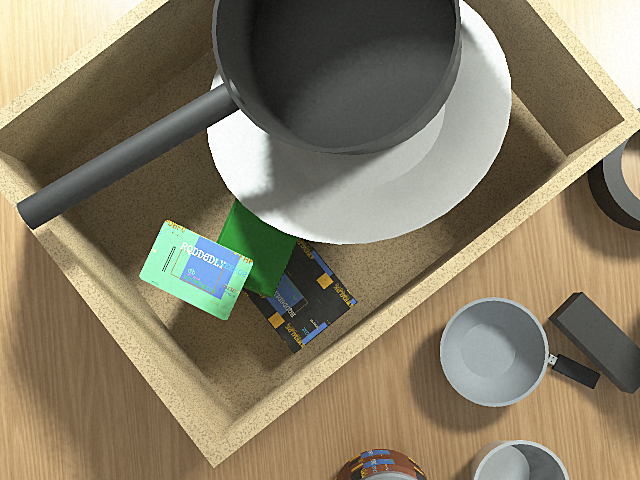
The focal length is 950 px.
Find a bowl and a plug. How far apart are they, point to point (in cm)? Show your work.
Bowl: at (494, 351), depth ≈ 84.8 cm
Plug: at (574, 370), depth ≈ 84.3 cm
Gap in the image plane ≈ 7.2 cm
Depth gap = 84.8 - 84.3 = 0.5 cm
Distance = sqrt(gap in the image plane^2 + depth gap^2) = sqrt(7.2^2 + 0.5^2) = 7.2 cm
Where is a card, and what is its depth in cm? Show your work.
Location: (196, 269)
Opposite edges: (152, 249), (240, 291)
Apparent size = sqrt((240 - 152)^2 + (291 - 249)^2) = 98 px
Actual size ≈ 8.5 cm
Distance from the camera = focal length * actual size / apparent size = 950 * 8.5 / 98 = 82.4 cm
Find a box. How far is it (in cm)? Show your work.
Location: (304, 298)
Opposite edges: (267, 320), (329, 269)
Apparent size = sqrt((329 - 267)^2 + (320 - 269)^2) = 80 px
Actual size ≈ 7.0 cm
Distance from the camera = focal length * actual size / apparent size = 950 * 7.0 / 80 = 83.1 cm
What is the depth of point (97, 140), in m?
0.863
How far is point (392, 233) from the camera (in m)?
0.694
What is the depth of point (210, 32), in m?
0.828
